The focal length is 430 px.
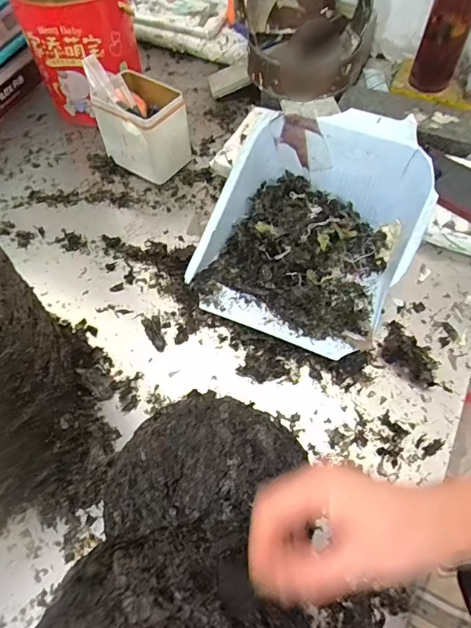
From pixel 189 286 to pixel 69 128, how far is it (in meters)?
0.399

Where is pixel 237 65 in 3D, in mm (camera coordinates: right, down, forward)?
(3, -441, 764)

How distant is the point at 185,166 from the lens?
67.4cm

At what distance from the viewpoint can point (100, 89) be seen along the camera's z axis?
596 mm

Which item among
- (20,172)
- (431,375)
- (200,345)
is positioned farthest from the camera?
(20,172)

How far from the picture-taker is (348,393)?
0.481 m

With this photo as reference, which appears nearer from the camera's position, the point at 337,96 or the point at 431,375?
the point at 431,375

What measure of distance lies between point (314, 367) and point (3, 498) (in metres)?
0.353

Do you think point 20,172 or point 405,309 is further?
point 20,172

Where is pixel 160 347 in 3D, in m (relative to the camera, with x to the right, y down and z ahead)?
(-0.090, 0.040, 0.517)

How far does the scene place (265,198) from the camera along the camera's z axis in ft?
1.887

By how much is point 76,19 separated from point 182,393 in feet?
1.806

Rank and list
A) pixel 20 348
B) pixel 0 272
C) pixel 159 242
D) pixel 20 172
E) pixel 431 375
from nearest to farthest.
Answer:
1. pixel 0 272
2. pixel 20 348
3. pixel 431 375
4. pixel 159 242
5. pixel 20 172

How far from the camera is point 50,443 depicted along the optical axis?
0.446 m

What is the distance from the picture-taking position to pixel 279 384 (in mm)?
489

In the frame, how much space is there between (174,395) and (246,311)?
0.131 metres

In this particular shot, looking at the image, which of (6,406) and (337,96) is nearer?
(6,406)

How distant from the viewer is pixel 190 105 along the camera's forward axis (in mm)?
756

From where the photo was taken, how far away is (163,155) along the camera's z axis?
0.614 meters

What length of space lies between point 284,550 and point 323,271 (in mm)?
369

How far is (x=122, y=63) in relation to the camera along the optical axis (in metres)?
0.670

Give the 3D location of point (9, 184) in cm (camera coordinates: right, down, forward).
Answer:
(-34.9, -20.0, 66.3)

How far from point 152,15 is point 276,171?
472 mm
